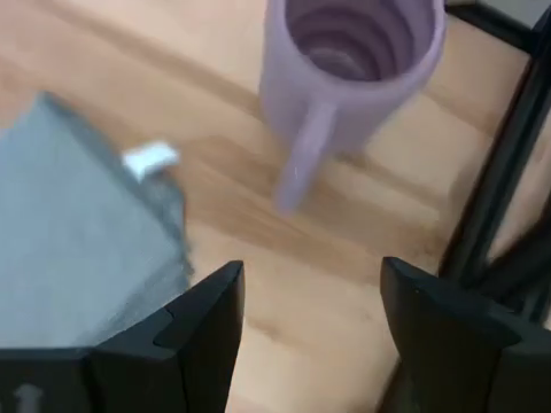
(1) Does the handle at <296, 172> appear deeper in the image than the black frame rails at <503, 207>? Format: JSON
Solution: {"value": false}
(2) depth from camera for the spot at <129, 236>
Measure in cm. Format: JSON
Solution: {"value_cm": 24.6}
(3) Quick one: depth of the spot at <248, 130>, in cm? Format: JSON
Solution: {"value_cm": 27.3}
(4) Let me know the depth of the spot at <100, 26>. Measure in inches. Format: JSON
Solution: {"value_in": 10.8}
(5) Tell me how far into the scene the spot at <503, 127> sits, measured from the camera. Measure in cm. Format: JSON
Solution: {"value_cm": 28.3}
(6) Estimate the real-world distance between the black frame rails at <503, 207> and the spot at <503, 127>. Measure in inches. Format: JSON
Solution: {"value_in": 2.5}
